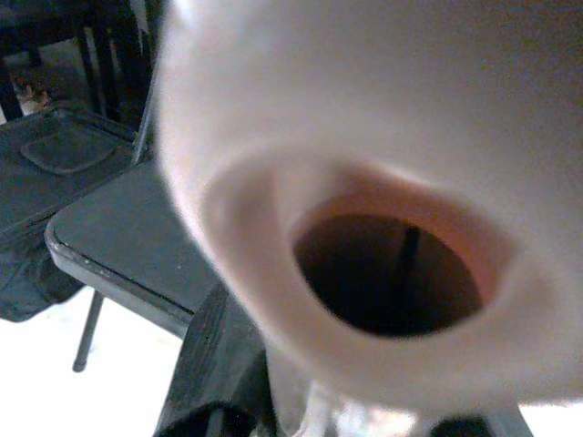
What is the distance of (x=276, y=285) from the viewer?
77mm

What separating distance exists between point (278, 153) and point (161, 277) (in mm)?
407

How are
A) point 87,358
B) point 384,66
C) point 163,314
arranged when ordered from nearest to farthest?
point 384,66
point 163,314
point 87,358

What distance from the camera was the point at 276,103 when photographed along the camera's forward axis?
110 millimetres

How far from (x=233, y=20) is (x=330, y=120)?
2.09 inches

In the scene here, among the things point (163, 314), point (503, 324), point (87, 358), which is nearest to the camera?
point (503, 324)

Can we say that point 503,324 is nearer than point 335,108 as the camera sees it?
Yes

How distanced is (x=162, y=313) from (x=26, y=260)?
496 mm

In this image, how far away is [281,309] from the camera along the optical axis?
0.232ft

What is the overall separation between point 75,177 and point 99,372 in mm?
438

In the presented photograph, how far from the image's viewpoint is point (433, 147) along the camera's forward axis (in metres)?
0.09

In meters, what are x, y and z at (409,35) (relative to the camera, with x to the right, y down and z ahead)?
(0.026, -0.043, 0.088)

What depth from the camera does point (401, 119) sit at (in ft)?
0.29

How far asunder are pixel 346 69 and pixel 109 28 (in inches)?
38.94

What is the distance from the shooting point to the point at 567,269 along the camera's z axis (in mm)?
76

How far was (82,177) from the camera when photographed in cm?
86.3

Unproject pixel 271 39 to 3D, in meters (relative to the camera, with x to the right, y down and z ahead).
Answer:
(-0.008, -0.053, 0.111)

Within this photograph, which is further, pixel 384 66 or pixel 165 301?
pixel 165 301

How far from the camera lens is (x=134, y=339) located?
32.93 inches

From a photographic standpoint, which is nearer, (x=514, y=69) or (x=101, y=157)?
(x=514, y=69)

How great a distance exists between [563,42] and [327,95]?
5.2 cm

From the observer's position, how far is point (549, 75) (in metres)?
0.08

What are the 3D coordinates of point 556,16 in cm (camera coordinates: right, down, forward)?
(5.3, -4.1, 7.7)
